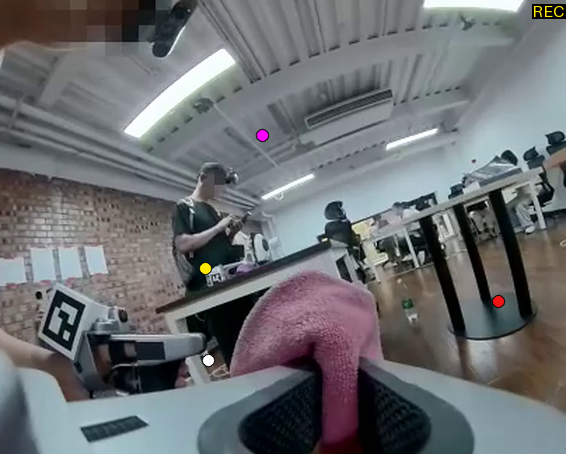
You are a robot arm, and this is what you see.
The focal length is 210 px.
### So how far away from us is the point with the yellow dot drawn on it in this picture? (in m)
1.40

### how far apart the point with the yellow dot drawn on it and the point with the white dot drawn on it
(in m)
1.90

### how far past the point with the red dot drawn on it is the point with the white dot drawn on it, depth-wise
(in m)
1.65

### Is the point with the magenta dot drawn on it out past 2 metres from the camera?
Yes.

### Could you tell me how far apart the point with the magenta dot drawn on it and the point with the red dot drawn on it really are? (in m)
3.86

